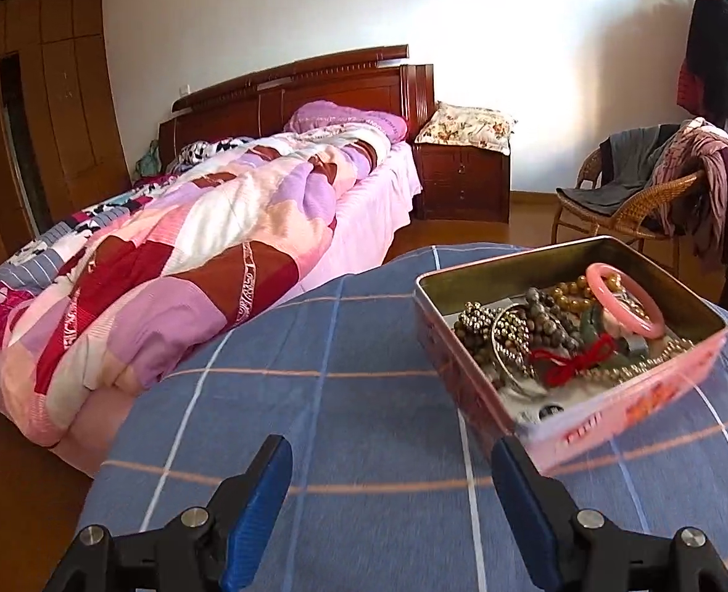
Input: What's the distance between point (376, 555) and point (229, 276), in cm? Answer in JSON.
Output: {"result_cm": 52.2}
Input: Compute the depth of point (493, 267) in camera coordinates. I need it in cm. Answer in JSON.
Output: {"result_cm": 28.4}
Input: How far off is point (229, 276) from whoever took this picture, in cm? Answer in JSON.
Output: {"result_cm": 59.6}
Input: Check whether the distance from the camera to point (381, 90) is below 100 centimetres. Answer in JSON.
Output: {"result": false}
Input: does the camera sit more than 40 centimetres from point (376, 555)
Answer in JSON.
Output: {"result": false}
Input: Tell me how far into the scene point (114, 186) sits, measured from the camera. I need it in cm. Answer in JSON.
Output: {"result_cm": 287.5}
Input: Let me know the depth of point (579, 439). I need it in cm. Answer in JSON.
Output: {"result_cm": 16.4}
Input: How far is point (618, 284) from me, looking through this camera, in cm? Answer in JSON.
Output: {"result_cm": 25.3}
